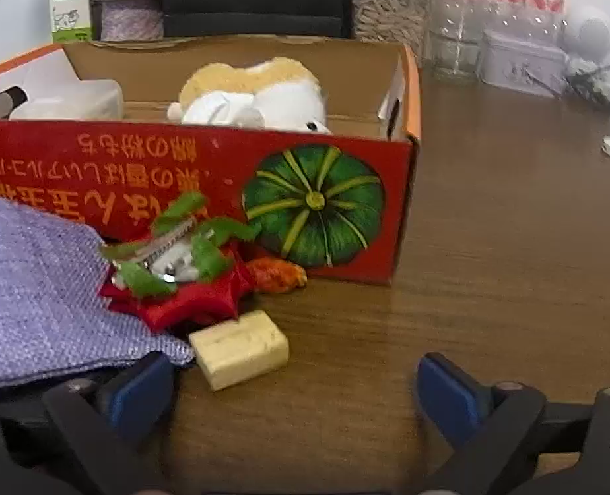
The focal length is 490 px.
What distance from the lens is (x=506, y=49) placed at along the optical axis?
54.9 cm

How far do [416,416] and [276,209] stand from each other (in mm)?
102

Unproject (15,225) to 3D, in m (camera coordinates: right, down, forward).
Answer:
(-0.121, -0.009, 0.180)

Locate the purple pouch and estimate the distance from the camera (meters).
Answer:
[6,289], 0.144 meters

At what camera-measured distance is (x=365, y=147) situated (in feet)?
0.612

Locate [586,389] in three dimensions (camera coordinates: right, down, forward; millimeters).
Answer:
(115, 58, 171)

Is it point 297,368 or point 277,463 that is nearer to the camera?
point 277,463

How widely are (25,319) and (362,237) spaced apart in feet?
0.449

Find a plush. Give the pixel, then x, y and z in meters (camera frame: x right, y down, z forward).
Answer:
[257,97], at (-0.030, -0.095, 0.302)

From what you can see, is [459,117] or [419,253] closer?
[419,253]

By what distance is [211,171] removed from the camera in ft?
0.665

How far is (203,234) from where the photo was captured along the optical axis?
0.625 ft

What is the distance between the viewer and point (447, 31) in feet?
1.853

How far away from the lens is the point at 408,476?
0.143 meters

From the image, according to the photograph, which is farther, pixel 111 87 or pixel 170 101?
pixel 170 101

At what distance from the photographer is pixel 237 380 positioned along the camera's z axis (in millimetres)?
171

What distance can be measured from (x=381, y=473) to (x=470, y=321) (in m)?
0.087

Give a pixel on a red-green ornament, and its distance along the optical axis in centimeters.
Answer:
[185, 275], 17.8 centimeters

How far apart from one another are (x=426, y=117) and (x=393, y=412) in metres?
0.338

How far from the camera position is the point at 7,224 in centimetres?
17.6
